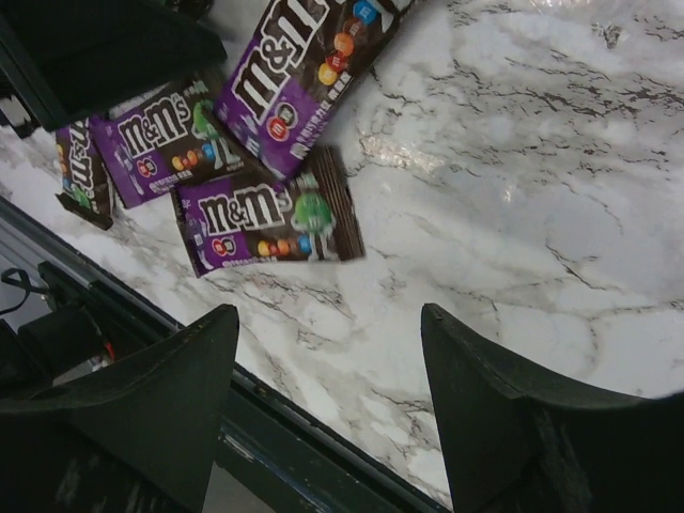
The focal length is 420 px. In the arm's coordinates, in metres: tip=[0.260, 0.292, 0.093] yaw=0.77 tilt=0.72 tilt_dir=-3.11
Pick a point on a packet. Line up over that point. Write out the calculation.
Packet: at (236, 219)
Going straight down, the gripper lands at: (417, 244)
Offset right in the image ≈ -0.110 m
Offset up in the image ≈ -0.001 m
Image right, in the arm's axes = (cos(yaw), sin(yaw)) = (cos(0.77), sin(0.77)) = (0.718, 0.696)
Image up, in the arm's axes = (-sin(yaw), cos(yaw)) = (-0.696, 0.718)
Move = offset right · image right + offset up · image up = -0.110 · (0.718, 0.696) + (-0.001) · (-0.696, 0.718) = (-0.078, -0.077) m
New position = tip + move = (0.260, 0.292) + (-0.078, -0.077) = (0.182, 0.215) m
Length of the move = √((-0.078)² + (-0.077)²) = 0.110 m
Lined up already (within 0.02 m)? 0.110 ≥ 0.02, so no
